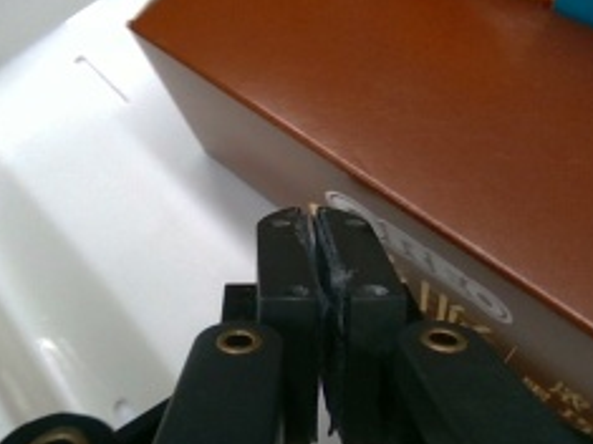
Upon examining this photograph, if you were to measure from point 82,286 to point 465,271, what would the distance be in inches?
4.37

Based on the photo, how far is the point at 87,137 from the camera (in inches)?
7.13

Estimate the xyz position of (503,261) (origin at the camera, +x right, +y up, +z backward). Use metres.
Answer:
(0.031, -0.006, -0.083)

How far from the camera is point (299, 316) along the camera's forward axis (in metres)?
0.075

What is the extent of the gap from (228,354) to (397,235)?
0.138 feet

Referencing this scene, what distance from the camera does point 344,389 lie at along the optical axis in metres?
0.076

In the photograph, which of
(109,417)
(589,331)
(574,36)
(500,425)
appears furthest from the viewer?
(109,417)

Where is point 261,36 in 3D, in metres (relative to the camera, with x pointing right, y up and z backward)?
(-0.007, 0.038, -0.114)

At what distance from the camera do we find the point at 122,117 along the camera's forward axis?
0.600 ft

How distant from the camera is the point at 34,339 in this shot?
0.492ft

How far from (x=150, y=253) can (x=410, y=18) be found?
0.094 metres

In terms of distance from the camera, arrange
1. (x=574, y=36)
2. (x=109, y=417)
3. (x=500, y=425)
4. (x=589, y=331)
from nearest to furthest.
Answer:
(x=500, y=425) < (x=589, y=331) < (x=574, y=36) < (x=109, y=417)

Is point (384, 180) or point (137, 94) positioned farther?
point (137, 94)

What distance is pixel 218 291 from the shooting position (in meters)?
0.147

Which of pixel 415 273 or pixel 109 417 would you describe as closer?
pixel 415 273

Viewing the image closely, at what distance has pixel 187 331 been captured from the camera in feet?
0.471

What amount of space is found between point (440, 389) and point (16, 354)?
130 millimetres

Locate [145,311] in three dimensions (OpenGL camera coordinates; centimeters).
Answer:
(-4.2, -2.5, -14.8)

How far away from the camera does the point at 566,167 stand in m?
0.088

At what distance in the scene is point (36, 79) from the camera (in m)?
0.198

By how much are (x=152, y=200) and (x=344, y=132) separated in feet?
0.278

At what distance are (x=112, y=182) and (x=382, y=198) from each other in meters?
0.107

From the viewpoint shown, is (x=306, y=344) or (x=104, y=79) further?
(x=104, y=79)
